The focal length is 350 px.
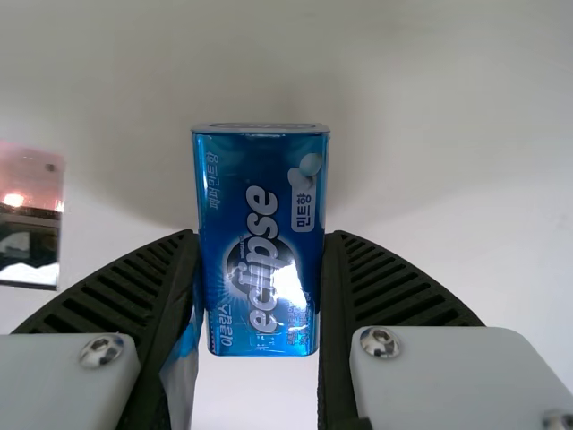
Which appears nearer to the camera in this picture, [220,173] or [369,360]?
[369,360]

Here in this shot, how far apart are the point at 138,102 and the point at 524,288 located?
199 millimetres

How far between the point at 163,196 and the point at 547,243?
0.592ft

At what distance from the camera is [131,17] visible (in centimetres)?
11.6

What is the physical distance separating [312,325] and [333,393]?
53mm

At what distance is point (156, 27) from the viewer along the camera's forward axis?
11.9cm

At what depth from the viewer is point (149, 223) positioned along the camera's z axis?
13.9 cm

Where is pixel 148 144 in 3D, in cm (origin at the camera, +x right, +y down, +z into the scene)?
(-5.2, -2.4, 13.0)

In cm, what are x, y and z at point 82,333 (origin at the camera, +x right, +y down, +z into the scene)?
(-4.0, 2.4, 6.8)

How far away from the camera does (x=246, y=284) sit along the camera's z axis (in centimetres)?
11.0

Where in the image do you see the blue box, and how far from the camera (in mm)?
(259, 193), 101 mm

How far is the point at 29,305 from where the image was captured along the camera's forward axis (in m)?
0.143

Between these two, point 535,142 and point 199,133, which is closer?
point 199,133

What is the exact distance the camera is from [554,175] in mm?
158

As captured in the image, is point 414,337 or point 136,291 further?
point 136,291

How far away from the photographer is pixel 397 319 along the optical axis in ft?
0.267

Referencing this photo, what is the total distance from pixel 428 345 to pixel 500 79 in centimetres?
12.6

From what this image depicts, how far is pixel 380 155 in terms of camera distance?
0.144 m
